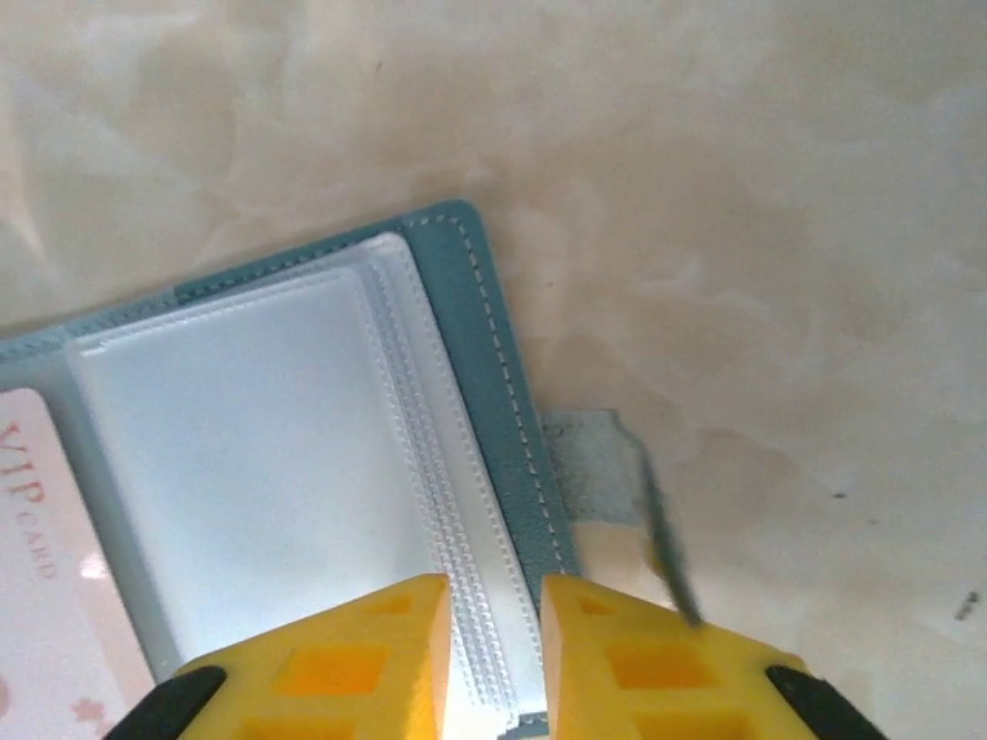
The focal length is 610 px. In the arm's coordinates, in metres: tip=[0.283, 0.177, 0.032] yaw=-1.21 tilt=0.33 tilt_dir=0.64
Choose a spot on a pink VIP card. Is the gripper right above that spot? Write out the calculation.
Pink VIP card: at (73, 669)
Where the gripper would land: (507, 551)
Error right in the picture ≈ -0.086 m
Error up in the picture ≈ -0.025 m
Picture right, in the arm's axes = (cos(yaw), sin(yaw)) = (cos(-1.21), sin(-1.21)) = (0.353, -0.936)
Picture up, in the arm's axes = (-sin(yaw), cos(yaw)) = (0.936, 0.353)
Move = error right * picture right + error up * picture up = -0.086 * (0.353, -0.936) + (-0.025) * (0.936, 0.353) = (-0.054, 0.072) m
Goal = tip + move = (0.283, 0.177) + (-0.054, 0.072) = (0.229, 0.249) m
Length of the move = sqrt((-0.054)^2 + 0.072^2) = 0.090 m
Lined up (within 0.02 m)? 0.090 >= 0.02, so no
